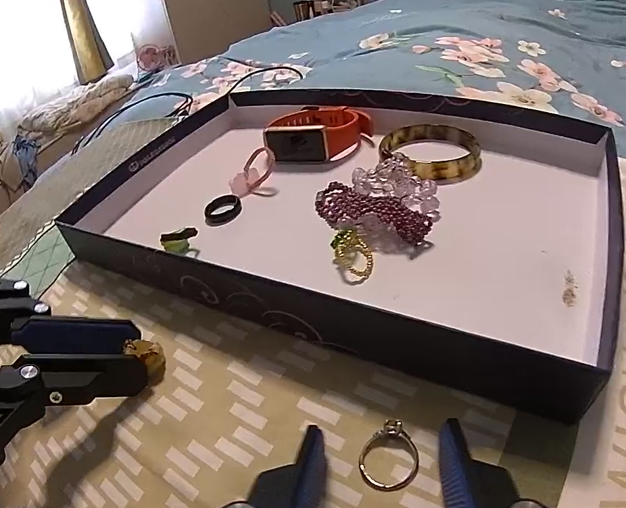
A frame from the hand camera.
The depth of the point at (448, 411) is 123 mm.
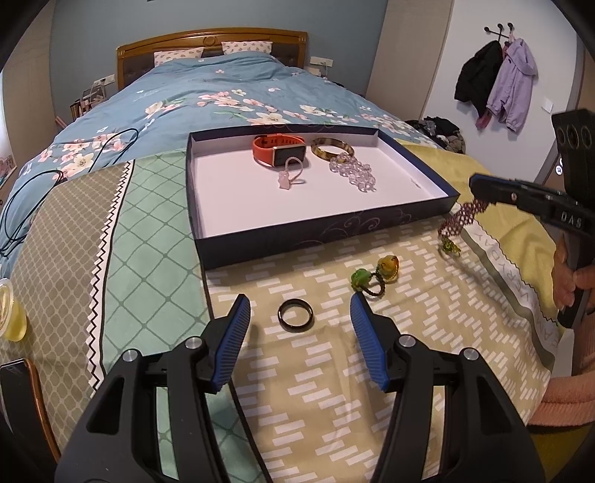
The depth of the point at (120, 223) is 166 mm.
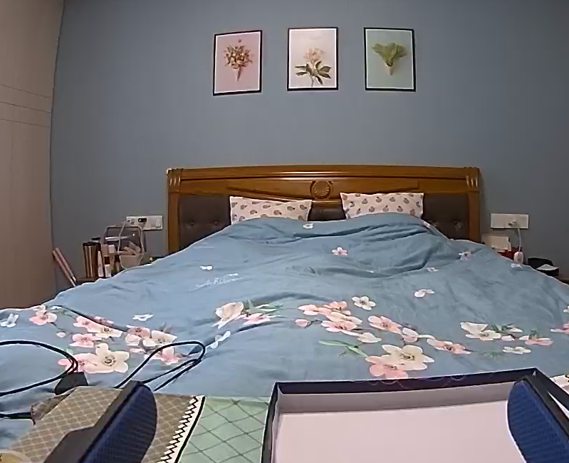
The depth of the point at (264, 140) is 2551 mm.
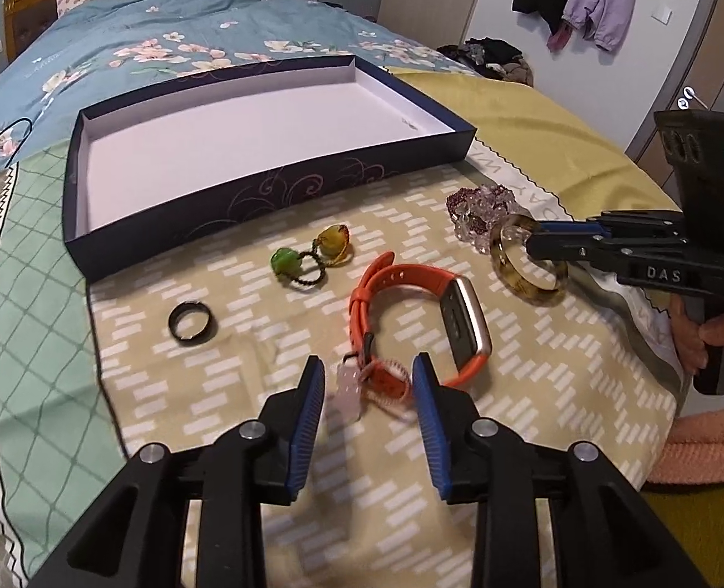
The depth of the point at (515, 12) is 1235 mm.
